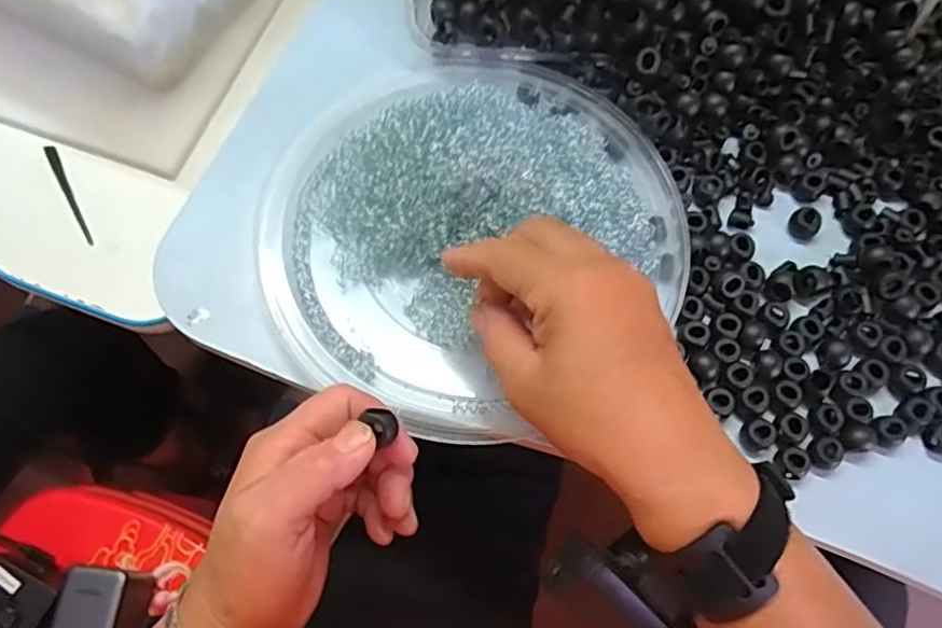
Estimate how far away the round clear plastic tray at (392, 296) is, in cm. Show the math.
Edges: (255, 247), (689, 247)
Physical span ≈ 24.2 cm
Span in the image = 689 - 255 = 434 px
Focal length ≈ 650 px
Distance from the camera = focal length · physical span / span in the image = 650 · 24.2 / 434 = 36.2 cm
